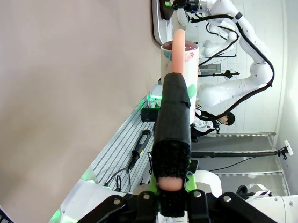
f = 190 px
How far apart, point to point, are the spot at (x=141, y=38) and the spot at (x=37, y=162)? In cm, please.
About 53.5 centimetres, straight-line.
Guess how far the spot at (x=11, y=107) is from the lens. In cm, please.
About 20.5 centimetres from the camera.
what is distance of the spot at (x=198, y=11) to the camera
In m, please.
It's about 0.906 metres away.
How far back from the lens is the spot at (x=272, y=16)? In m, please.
Close to 3.037 metres.
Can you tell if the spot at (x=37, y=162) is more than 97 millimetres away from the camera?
yes
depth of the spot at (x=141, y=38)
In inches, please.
Approximately 25.3 inches.
